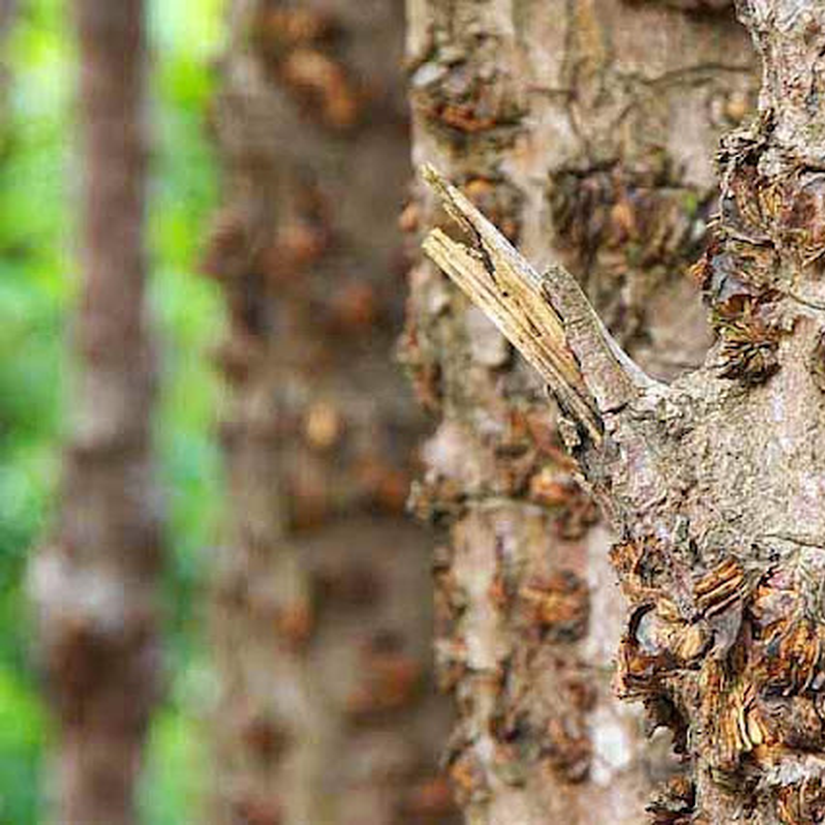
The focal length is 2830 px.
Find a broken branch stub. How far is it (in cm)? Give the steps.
Position in the image: (537, 314)
Edge pixels: (423, 167), (620, 407)
Size in the image = sqrt((620 - 423)**2 + (407 - 167)**2) = 310 px
True size ~ 10.0 cm
Depth = focal length * true size / size in the image = 2830 * 10.0 / 310 = 91.3 cm
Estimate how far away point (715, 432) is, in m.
0.871
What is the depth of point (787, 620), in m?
0.836
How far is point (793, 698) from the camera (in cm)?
83.2
